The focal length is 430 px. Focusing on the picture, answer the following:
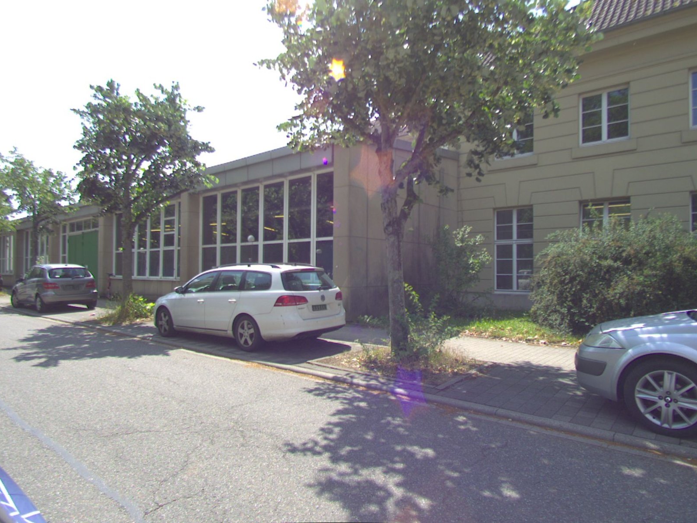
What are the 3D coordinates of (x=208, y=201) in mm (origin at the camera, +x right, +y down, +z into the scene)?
(-5315, -2195, 16315)

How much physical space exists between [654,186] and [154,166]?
14.0 metres

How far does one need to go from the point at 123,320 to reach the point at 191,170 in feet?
14.6

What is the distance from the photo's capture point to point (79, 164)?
12404 mm

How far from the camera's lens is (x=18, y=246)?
30402 millimetres

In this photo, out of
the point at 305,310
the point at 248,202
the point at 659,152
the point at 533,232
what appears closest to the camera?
the point at 305,310

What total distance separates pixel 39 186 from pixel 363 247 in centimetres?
1492

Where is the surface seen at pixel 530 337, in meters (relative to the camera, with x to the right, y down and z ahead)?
(3.52, 1.43, 8.48)

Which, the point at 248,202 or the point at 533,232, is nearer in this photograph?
the point at 533,232

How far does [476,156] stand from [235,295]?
460 centimetres

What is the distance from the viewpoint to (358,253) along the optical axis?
1100 centimetres

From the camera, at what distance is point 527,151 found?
6566 mm

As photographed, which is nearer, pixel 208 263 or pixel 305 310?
pixel 305 310

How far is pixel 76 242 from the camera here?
24162 mm

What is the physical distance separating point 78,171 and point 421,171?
11.0m

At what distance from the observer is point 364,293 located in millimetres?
11186

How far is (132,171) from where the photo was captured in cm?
1187

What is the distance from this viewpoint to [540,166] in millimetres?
13724

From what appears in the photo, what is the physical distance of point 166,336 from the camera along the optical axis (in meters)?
8.97

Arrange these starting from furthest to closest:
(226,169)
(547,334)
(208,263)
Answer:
(208,263)
(226,169)
(547,334)

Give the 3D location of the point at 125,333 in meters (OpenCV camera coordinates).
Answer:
(-5.24, 1.64, 10.12)

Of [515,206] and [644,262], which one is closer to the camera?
[644,262]

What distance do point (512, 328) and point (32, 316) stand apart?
1498cm
